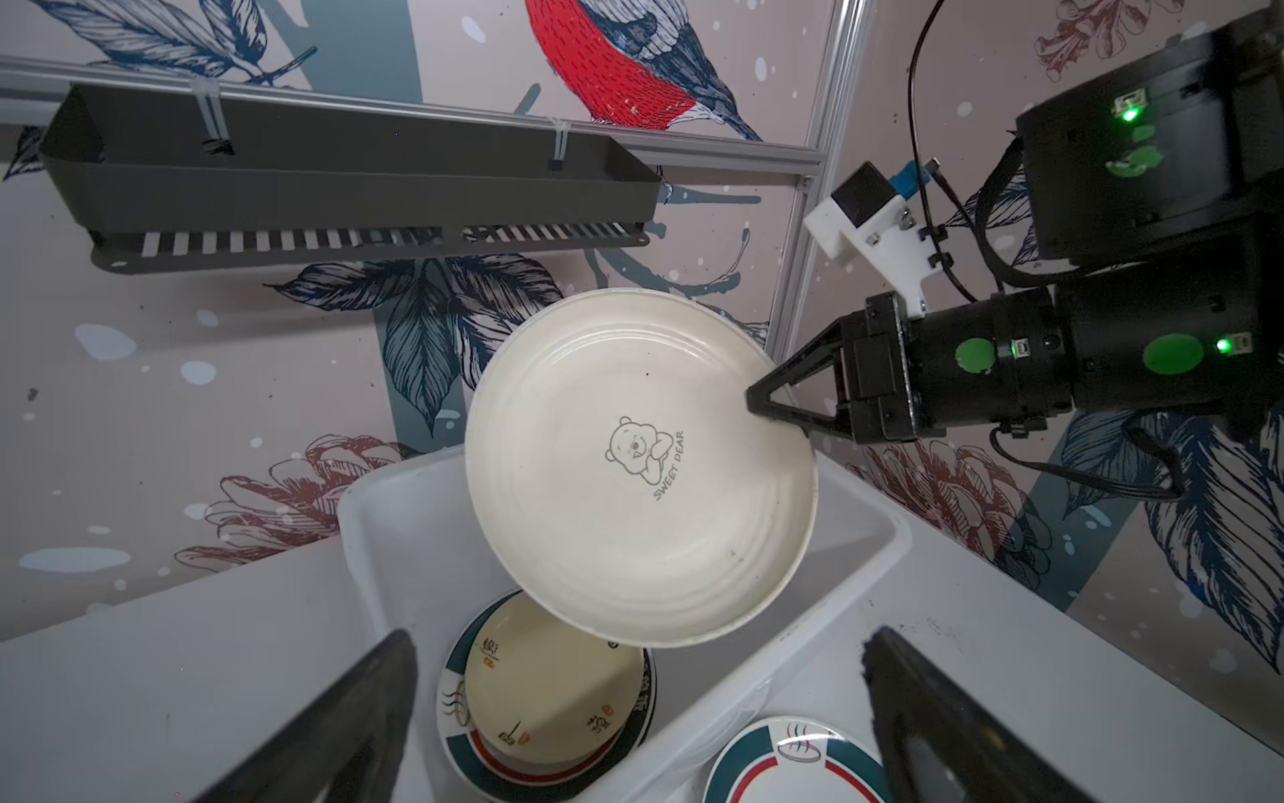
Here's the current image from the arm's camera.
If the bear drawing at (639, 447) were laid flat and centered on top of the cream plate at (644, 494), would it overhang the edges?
no

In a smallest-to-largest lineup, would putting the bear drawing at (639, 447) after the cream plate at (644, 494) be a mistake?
yes

